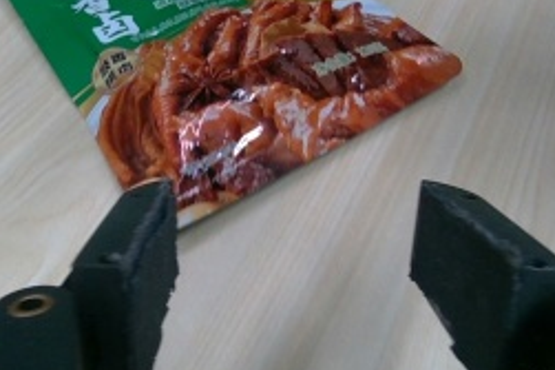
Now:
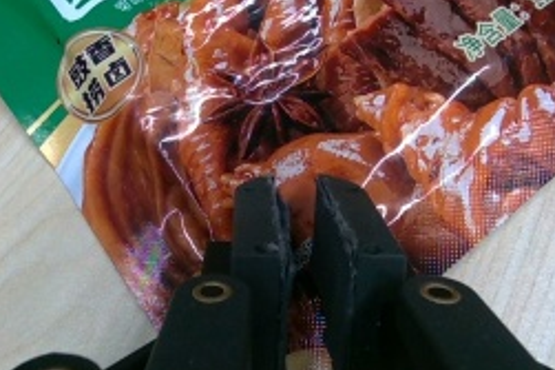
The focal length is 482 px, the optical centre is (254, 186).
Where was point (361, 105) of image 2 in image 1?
[255, 90]
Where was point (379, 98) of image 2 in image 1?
[265, 88]
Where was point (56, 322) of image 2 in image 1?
[74, 202]
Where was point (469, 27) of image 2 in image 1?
[321, 60]
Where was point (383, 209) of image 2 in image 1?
[259, 142]
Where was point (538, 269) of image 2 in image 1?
[346, 183]
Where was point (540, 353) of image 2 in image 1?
[341, 221]
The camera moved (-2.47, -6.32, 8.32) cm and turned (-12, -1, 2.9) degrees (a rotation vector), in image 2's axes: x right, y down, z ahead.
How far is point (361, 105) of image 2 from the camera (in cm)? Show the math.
Same point in image 1: (255, 90)
Lens distortion: small
Corrected for the turn = (255, 90) rotated by (12, 1, -2.9) degrees = (256, -21)
Shift in y = -21 − 105 = -126 px
Pixels from centre = -21 − 186 = -207 px
Depth = (focal length × move down − pixels from centre × move ahead) ÷ shift = (482 × (-6.32) − (-207) × 8.32) ÷ (-126) = (-3046.24 − (-1722.24)) ÷ (-126) = -1324 ÷ (-126) = 10.5 cm
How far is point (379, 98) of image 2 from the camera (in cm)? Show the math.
Same point in image 1: (265, 88)
Lens distortion: small
Corrected for the turn = (265, 88) rotated by (12, 1, -2.9) degrees = (266, -24)
Shift in y = -24 − 98 = -122 px
Pixels from centre = -24 − 186 = -210 px
Depth = (focal length × move down − pixels from centre × move ahead) ÷ shift = (482 × (-6.32) − (-210) × 8.32) ÷ (-122) = (-3046.24 − (-1747.2)) ÷ (-122) = -1299.04 ÷ (-122) = 10.6 cm
